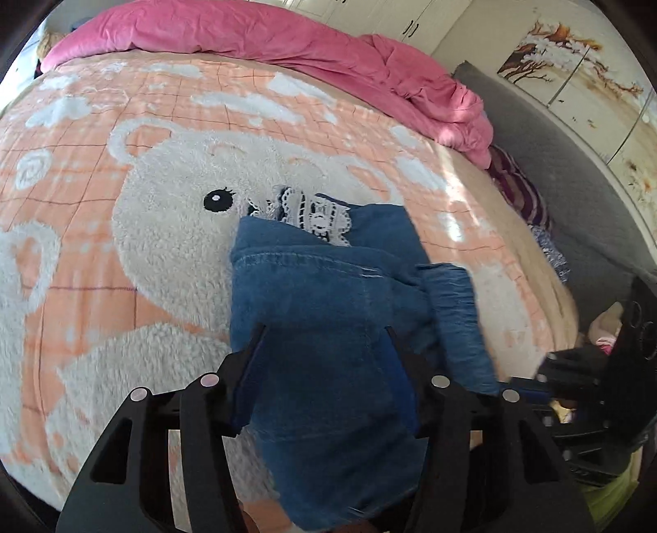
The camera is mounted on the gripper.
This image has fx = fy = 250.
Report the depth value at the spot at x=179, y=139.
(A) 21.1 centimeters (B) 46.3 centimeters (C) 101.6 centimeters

(A)

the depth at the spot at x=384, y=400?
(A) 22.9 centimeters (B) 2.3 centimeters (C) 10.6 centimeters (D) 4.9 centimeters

(C)

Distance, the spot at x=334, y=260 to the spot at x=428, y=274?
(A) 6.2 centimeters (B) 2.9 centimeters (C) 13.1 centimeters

(A)

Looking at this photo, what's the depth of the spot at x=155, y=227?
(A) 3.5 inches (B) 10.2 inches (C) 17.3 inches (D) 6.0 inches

(D)

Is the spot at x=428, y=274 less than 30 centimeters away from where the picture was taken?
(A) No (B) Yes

(B)

